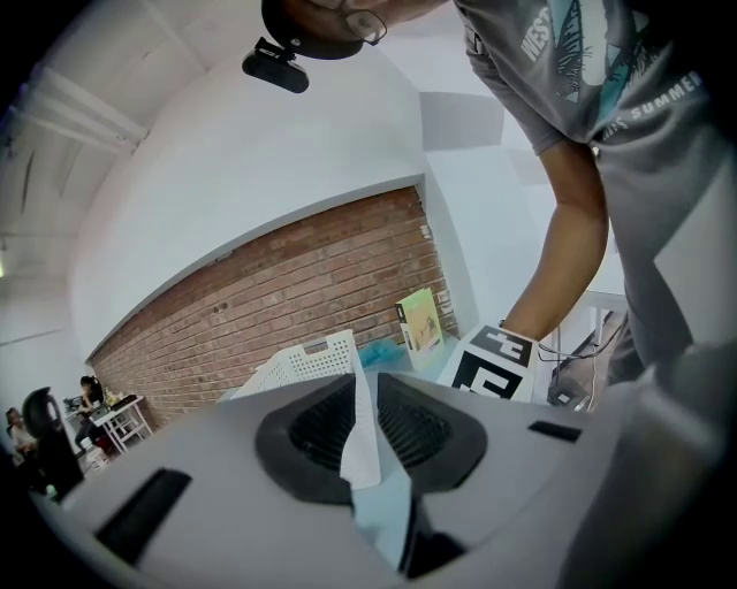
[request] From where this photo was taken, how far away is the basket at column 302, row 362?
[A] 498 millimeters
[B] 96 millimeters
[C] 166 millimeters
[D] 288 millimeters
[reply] A
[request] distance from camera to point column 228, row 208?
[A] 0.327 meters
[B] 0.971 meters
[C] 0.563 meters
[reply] C
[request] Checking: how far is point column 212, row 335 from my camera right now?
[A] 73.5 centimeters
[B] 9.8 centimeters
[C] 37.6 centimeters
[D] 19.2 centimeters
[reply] A
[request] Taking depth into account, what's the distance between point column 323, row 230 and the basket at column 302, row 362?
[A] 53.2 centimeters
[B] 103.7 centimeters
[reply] A
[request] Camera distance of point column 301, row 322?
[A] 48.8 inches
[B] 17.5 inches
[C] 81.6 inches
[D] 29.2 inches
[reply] D
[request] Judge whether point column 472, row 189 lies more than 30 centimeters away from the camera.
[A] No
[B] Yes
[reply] B
